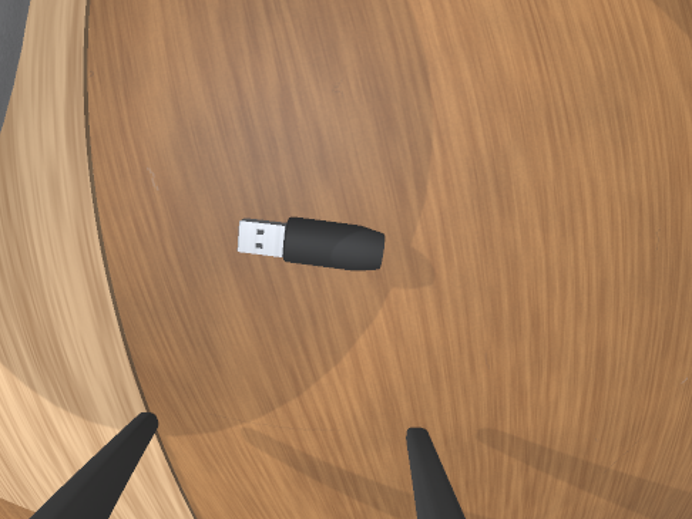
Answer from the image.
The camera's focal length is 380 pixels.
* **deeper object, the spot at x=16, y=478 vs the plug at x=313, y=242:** spot at x=16, y=478
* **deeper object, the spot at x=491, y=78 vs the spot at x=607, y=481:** spot at x=607, y=481
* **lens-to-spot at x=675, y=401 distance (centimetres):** 12.0
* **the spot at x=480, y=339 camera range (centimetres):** 11.1
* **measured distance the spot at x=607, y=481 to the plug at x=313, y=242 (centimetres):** 17.7
